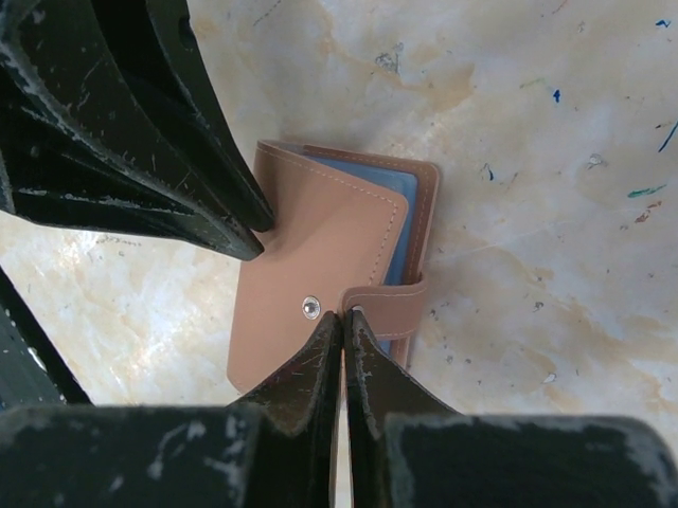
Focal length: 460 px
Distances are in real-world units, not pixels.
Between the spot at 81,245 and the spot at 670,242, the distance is 28 centimetres.
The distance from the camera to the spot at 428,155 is 18 centimetres.
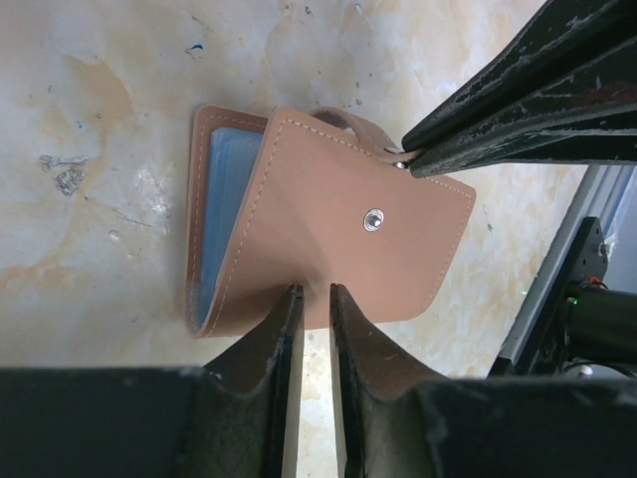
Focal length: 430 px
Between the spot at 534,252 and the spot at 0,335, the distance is 34 centimetres.
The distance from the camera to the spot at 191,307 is 15 centimetres.
